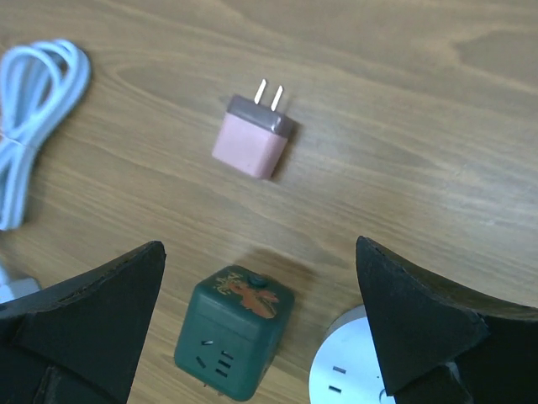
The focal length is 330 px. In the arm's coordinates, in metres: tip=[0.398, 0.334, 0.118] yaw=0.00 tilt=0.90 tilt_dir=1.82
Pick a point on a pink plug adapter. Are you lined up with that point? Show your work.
Pink plug adapter: at (255, 134)
Going straight down, the gripper lands at: (302, 229)
Gap right in the picture ≈ -0.023 m
Gap up in the picture ≈ 0.063 m
Picture right, in the arm's axes = (cos(yaw), sin(yaw)) = (cos(0.00), sin(0.00)) = (1.000, 0.000)
Picture up, in the arm's axes = (-sin(yaw), cos(yaw)) = (0.000, 1.000)
Move = gap right × picture right + gap up × picture up = -0.023 × (1.000, 0.000) + 0.063 × (0.000, 1.000) = (-0.023, 0.063) m
Target = tip + move = (0.398, 0.334) + (-0.023, 0.063) = (0.375, 0.397) m
Distance to move = √((-0.023)² + 0.063²) = 0.067 m
Lined up (within 0.02 m)? 0.067 ≥ 0.02, so no
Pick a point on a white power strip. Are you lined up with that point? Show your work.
White power strip: at (345, 372)
Going straight down, the gripper lands at: (302, 229)
Gap right in the picture ≈ 0.031 m
Gap up in the picture ≈ -0.087 m
Picture right, in the arm's axes = (cos(yaw), sin(yaw)) = (cos(0.00), sin(0.00)) = (1.000, 0.000)
Picture up, in the arm's axes = (-sin(yaw), cos(yaw)) = (0.000, 1.000)
Move = gap right × picture right + gap up × picture up = 0.031 × (1.000, 0.000) + (-0.087) × (0.000, 1.000) = (0.031, -0.087) m
Target = tip + move = (0.398, 0.334) + (0.031, -0.087) = (0.429, 0.247) m
Distance to move = √(0.031² + (-0.087)²) = 0.092 m
Lined up (within 0.02 m)? 0.092 ≥ 0.02, so no
